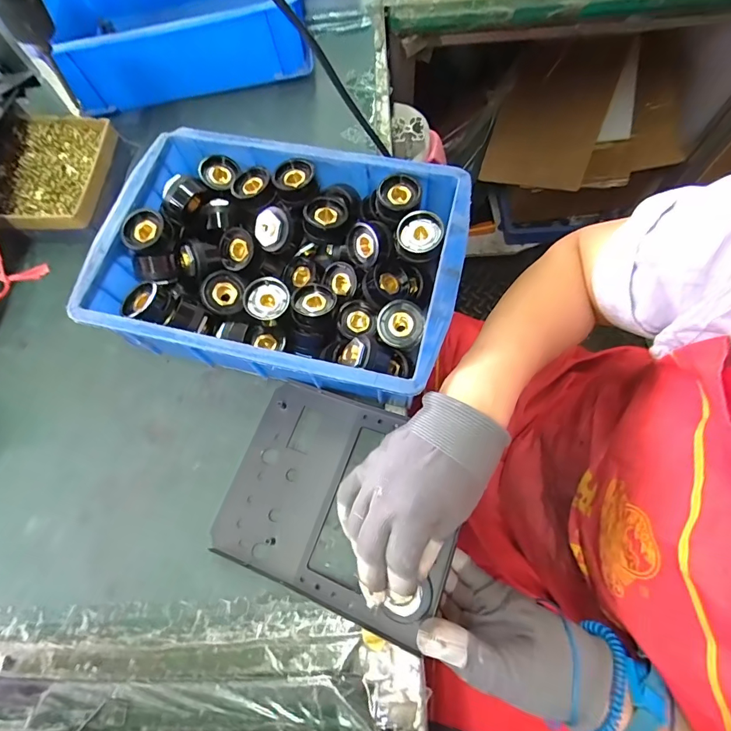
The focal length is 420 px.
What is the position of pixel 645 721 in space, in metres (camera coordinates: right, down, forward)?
(0.177, 0.226, 0.269)

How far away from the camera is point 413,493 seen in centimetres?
24.8

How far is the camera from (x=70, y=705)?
1.024 feet

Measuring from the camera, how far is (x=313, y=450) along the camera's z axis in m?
0.365

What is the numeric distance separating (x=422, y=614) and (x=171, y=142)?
1.494 ft

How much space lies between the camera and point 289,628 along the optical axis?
32.1 cm

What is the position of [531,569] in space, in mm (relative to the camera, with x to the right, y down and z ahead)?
(192, 235, 489)

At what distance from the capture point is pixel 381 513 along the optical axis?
0.258m

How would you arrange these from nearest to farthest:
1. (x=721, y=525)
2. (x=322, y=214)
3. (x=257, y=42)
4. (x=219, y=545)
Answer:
1. (x=721, y=525)
2. (x=219, y=545)
3. (x=322, y=214)
4. (x=257, y=42)

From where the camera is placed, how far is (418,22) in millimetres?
575

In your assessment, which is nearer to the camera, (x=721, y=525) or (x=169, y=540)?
(x=721, y=525)

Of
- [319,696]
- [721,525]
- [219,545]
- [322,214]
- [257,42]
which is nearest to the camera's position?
[721,525]

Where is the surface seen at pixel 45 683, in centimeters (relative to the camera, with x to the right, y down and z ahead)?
(-24.0, 23.9, 31.9)

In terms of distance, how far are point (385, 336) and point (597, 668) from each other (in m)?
0.270

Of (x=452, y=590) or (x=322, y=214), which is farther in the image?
(x=322, y=214)

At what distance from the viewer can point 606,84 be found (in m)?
0.948

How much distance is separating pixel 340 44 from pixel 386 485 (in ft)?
1.852

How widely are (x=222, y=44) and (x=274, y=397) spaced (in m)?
0.406

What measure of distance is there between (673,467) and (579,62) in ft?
3.031

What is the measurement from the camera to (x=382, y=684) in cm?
30.9

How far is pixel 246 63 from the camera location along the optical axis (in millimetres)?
501

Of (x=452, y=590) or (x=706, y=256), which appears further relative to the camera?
(x=452, y=590)

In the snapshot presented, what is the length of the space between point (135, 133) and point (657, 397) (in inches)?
23.86
